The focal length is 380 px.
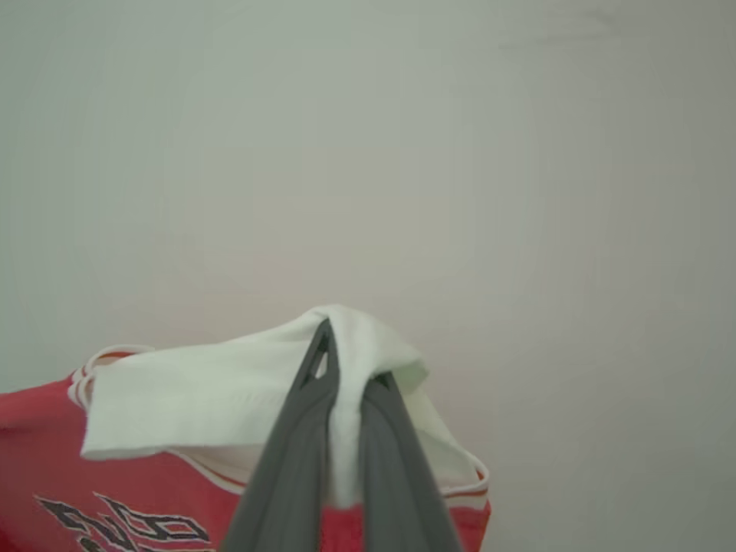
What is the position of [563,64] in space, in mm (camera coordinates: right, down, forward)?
(131, -142, 266)

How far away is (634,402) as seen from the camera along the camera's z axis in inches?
12.00

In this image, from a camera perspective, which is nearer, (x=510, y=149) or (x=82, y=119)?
(x=510, y=149)

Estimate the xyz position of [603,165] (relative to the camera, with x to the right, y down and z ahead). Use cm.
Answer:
(16.4, -7.6, 27.4)

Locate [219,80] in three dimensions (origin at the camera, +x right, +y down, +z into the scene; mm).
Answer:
(-126, -165, 323)

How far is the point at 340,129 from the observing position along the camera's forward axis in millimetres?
313

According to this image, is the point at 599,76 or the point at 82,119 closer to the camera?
the point at 599,76

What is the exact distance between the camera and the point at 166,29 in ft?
1.025

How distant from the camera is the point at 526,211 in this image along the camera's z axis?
0.294 meters

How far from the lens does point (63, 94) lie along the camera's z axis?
339 millimetres

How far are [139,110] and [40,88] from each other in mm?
110

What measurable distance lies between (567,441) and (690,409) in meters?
0.095

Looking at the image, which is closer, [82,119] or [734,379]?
[734,379]

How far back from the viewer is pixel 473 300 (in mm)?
317

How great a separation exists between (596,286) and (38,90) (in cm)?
51.8

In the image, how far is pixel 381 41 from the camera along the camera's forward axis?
0.290 metres

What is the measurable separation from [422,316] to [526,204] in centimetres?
11.9

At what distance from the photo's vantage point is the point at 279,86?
31.6 centimetres

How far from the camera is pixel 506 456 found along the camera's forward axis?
0.338 m

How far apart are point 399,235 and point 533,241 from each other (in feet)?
0.339

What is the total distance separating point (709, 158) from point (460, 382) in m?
0.238
